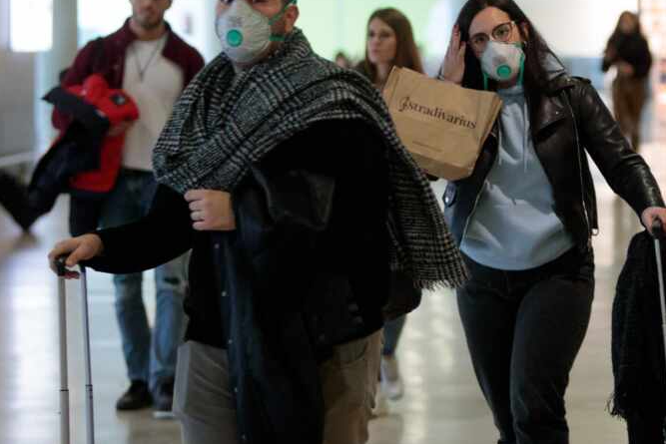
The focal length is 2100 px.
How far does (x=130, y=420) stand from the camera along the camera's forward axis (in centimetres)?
799

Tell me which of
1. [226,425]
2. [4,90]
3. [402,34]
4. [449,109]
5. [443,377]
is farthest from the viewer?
[4,90]

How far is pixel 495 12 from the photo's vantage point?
211 inches

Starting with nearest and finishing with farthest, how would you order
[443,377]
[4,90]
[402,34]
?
[402,34], [443,377], [4,90]

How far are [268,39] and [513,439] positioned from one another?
1.80m

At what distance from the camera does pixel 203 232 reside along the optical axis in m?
4.28

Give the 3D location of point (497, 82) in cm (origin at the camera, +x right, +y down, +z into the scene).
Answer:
(42, -36, 538)

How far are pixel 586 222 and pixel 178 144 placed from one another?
1485 millimetres

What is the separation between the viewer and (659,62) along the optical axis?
140 ft

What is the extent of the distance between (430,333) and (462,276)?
6.02 meters

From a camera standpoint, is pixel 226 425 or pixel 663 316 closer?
pixel 226 425

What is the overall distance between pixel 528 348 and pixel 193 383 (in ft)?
4.31

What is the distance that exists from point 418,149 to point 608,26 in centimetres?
3849

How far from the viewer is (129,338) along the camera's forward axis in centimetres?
822

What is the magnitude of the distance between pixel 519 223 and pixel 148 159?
282 cm

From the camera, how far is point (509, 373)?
17.8 feet

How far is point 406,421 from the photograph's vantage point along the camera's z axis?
799cm

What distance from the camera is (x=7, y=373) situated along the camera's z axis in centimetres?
916

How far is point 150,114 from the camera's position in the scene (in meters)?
7.87

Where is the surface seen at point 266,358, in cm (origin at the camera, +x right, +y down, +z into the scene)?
(-13, 26, 406)

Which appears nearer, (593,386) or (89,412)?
(89,412)

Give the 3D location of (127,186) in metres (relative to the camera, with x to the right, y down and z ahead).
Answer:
(-0.77, -0.13, 7.88)

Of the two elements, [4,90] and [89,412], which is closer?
[89,412]
